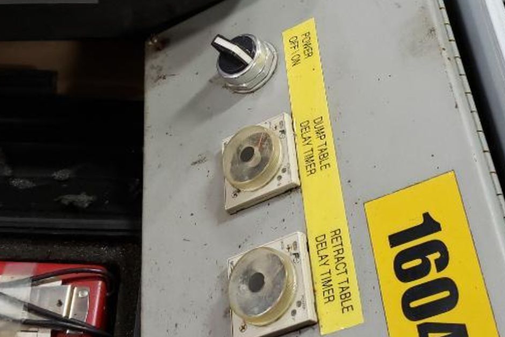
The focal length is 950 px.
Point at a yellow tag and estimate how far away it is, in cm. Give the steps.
Position in the image: (322, 185)
Endpoints: (300, 24), (341, 327)
Size in pixels = sqrt((341 - 300)**2 + (327 - 24)**2) = 306 px
Physical size ~ 21.8 cm
Distance = focal length * physical size / size in pixels = 950 * 21.8 / 306 = 67.7 cm
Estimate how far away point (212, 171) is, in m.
0.743
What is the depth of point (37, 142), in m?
0.926
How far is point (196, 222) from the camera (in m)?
0.729
